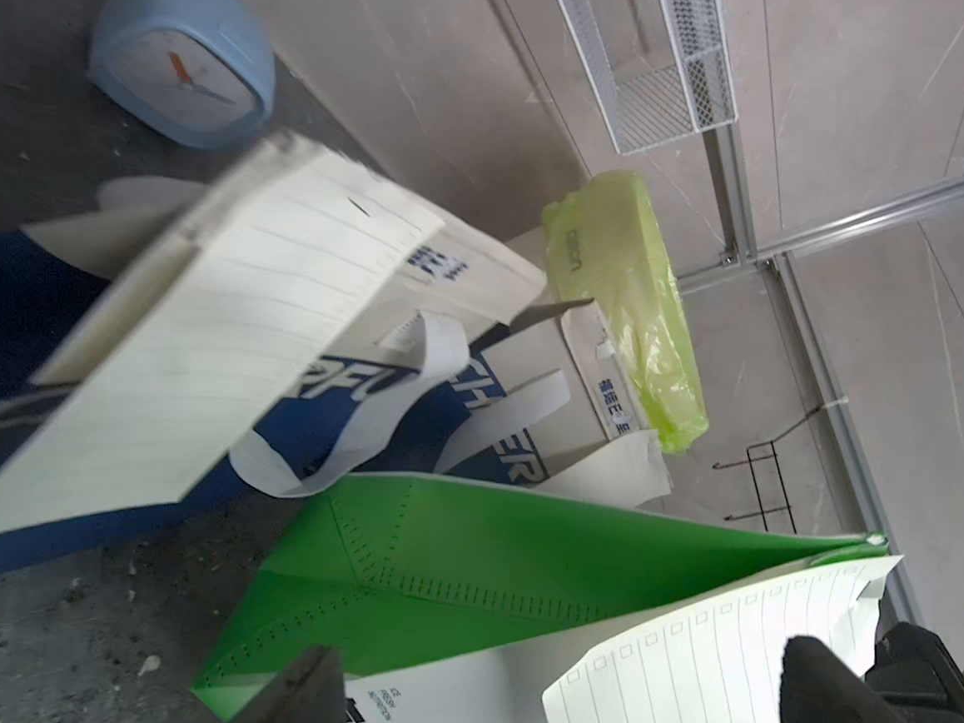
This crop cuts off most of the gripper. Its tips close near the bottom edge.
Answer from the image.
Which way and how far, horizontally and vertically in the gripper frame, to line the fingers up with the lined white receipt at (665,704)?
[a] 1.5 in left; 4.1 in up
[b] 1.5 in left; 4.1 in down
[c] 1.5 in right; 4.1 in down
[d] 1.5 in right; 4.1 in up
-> [c] 1.5 in right; 4.1 in down
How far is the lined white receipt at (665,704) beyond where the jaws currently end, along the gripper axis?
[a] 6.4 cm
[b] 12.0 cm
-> [a] 6.4 cm
